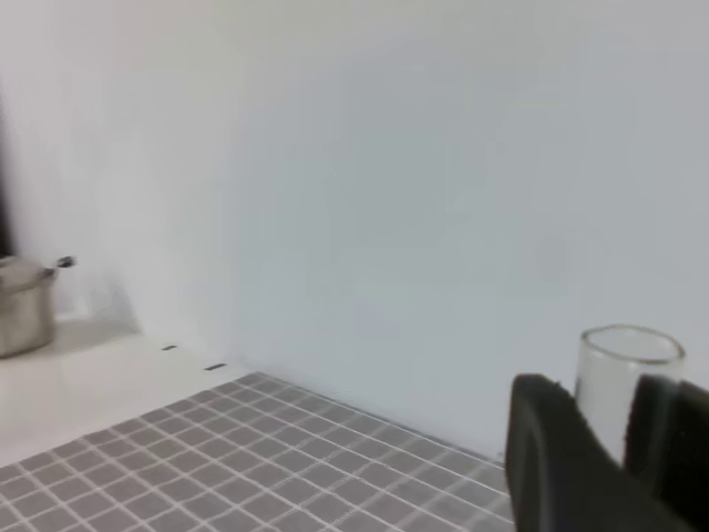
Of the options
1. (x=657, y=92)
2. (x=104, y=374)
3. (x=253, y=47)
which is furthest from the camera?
(x=104, y=374)

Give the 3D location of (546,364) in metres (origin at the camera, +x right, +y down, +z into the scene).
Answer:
(0.206, 0.080, 0.683)

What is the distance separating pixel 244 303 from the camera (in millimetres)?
1055

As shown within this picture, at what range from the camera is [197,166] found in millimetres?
1060

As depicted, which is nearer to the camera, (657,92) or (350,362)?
(657,92)

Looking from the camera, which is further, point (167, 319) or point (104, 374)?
point (167, 319)

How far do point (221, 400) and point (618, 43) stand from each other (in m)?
0.657

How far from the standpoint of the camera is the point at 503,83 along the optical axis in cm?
64.1

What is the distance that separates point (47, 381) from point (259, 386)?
342mm

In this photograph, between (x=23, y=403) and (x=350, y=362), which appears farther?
(x=23, y=403)

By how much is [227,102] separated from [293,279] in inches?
10.61

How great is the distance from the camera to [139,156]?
1.183m

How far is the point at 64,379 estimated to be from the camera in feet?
3.471

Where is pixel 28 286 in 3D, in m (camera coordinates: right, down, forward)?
(-0.561, 0.004, 1.211)

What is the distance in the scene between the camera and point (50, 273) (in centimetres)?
125.6

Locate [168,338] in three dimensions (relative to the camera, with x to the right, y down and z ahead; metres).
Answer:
(-0.321, 0.100, 1.246)

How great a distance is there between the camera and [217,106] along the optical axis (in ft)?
3.227

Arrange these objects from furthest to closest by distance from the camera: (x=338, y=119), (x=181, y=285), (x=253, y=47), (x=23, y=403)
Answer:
(x=181, y=285) > (x=23, y=403) > (x=253, y=47) > (x=338, y=119)

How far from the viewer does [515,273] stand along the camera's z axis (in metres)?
0.684

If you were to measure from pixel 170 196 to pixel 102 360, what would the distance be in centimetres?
29.8

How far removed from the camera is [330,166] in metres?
0.845

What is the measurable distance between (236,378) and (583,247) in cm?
58.2

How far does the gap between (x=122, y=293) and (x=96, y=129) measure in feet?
1.052
